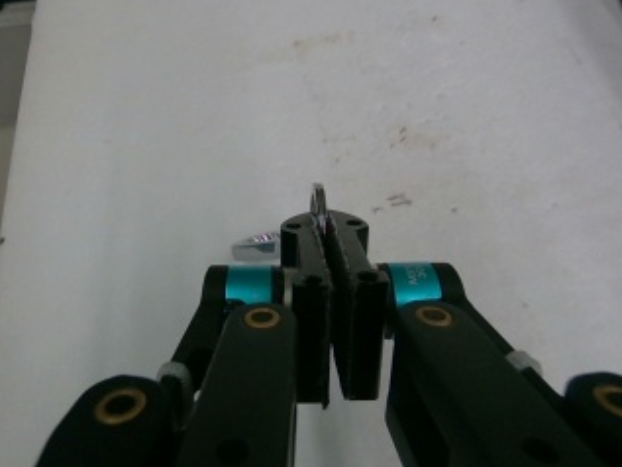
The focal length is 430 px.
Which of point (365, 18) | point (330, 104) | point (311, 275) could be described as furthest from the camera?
point (365, 18)

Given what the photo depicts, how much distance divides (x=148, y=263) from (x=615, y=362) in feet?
0.536

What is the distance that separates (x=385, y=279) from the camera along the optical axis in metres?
0.081

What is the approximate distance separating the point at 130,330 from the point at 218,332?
0.086 metres

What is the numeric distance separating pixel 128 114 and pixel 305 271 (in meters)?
0.149

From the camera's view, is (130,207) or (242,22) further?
(242,22)

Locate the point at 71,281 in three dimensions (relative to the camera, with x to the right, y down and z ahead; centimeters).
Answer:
(-9.2, 1.8, 15.6)

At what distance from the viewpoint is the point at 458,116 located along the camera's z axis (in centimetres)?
19.1

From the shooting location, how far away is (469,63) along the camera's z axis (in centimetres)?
20.5

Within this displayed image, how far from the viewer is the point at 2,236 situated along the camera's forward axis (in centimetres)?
16.4

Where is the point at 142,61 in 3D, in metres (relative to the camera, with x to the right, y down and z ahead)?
(-0.085, -0.087, 0.208)

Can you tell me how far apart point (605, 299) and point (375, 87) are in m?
0.123

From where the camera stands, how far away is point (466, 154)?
0.182 m

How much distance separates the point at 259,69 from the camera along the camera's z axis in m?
0.205

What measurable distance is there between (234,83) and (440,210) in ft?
0.365

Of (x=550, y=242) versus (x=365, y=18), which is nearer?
(x=550, y=242)

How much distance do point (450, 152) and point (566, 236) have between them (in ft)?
0.175

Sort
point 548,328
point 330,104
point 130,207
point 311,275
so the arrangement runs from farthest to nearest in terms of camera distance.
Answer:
1. point 330,104
2. point 130,207
3. point 548,328
4. point 311,275

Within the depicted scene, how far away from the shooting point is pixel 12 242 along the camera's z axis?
16.3 cm

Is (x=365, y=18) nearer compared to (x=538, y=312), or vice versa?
(x=538, y=312)

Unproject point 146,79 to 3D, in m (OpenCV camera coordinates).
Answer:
(-0.081, -0.076, 0.203)

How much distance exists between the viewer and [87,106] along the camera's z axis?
195mm

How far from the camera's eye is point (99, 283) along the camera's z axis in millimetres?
156
